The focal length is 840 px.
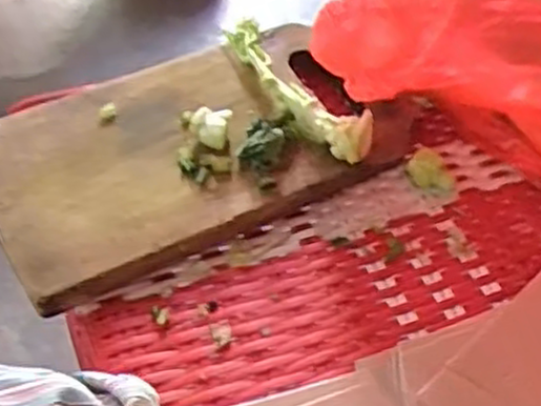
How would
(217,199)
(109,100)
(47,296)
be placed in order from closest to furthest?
(47,296)
(217,199)
(109,100)

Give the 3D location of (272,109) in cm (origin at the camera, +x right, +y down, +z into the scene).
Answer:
(0.1, -6.1, 55.7)

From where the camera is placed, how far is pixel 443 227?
0.524 metres

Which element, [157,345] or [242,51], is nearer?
[157,345]

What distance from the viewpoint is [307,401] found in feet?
1.410

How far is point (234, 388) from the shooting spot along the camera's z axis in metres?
0.444

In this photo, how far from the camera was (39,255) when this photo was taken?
0.476 meters

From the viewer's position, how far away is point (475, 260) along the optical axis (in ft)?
1.666

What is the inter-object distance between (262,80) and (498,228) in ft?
0.599

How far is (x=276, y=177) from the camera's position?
514 millimetres

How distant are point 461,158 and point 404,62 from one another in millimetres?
108

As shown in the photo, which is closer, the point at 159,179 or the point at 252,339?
the point at 252,339

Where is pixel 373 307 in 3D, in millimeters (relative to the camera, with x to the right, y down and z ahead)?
(60, 61, 486)

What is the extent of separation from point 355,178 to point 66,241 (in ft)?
0.599

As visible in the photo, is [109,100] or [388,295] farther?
[109,100]

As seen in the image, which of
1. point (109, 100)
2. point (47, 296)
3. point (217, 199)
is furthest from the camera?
point (109, 100)

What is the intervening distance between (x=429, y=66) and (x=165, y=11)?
1360mm

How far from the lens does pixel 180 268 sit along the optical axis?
0.491 meters

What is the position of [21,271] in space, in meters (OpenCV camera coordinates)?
(-0.138, 0.038, 0.471)

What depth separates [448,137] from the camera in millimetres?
583

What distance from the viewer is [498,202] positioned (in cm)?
54.1

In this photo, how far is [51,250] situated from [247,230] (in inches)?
4.46

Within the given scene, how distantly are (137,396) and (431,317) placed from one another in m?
0.229
